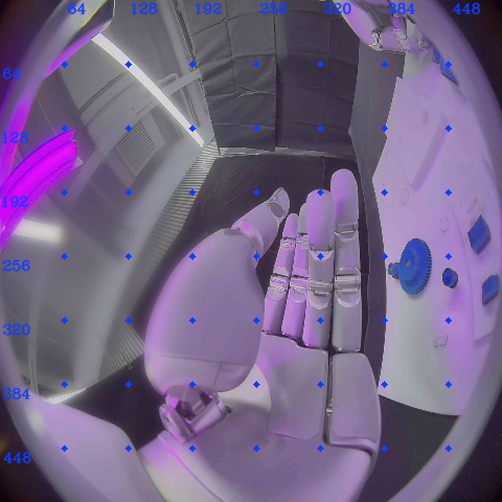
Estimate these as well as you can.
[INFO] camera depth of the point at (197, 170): 138.7 cm
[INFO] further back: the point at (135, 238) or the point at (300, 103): the point at (135, 238)
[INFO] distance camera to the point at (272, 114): 91.6 cm
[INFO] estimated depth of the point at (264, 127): 101.4 cm
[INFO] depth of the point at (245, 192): 102.7 cm
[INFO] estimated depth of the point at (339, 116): 75.7 cm
